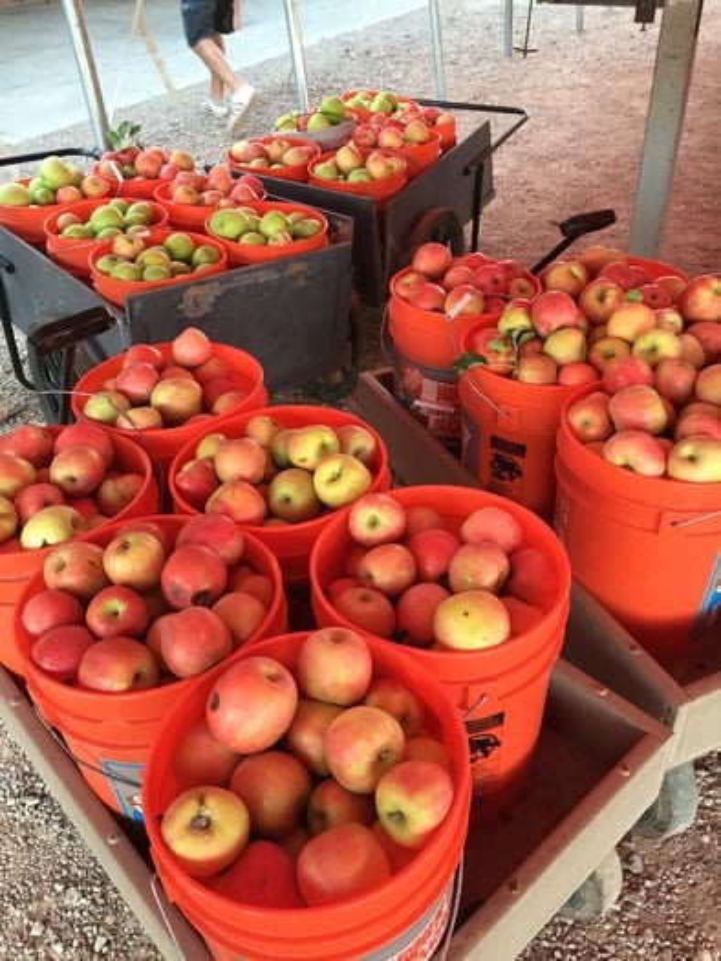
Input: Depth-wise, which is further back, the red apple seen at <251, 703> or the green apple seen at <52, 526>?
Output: The green apple
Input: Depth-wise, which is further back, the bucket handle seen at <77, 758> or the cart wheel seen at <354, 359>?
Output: The cart wheel
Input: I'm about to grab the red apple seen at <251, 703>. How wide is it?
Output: 0.08m
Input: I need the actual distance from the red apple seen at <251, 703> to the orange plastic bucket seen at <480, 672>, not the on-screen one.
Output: 0.26m
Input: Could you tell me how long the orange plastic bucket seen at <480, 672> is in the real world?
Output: 0.34m
